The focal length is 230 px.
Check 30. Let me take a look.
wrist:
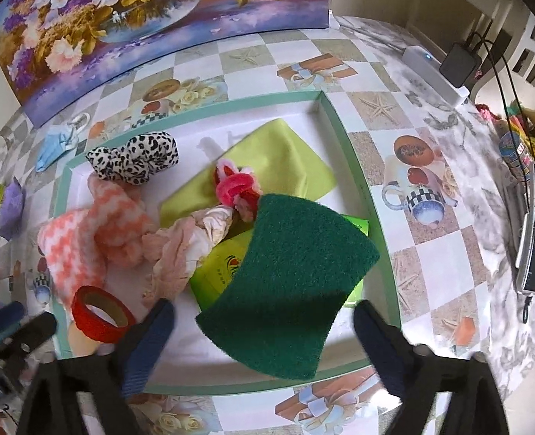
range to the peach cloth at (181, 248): 13.0 centimetres
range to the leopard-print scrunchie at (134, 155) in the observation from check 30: 15.9 centimetres
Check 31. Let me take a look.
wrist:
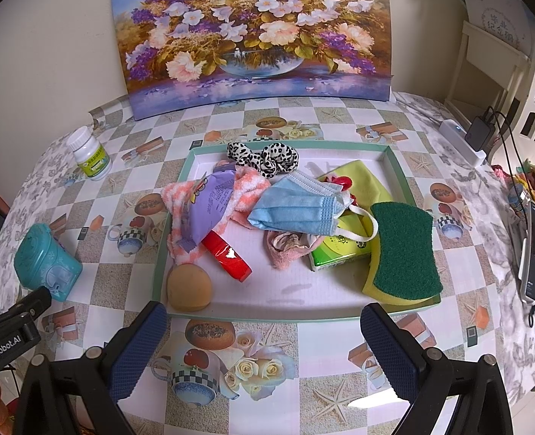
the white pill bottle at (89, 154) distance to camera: 31.1 centimetres
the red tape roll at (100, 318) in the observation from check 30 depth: 12.3 centimetres
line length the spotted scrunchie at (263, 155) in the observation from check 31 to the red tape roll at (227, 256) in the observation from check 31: 13.2 centimetres
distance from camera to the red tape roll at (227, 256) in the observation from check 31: 19.8 centimetres
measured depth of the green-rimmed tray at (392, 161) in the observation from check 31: 29.1 centimetres
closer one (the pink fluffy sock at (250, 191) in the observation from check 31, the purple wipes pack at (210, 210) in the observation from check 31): The purple wipes pack
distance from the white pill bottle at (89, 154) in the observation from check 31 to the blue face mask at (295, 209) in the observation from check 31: 36.7 centimetres
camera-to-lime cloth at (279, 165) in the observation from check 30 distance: 18.2 centimetres
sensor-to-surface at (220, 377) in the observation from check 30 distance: 14.6 centimetres
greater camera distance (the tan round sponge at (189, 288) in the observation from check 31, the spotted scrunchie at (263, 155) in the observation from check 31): The spotted scrunchie
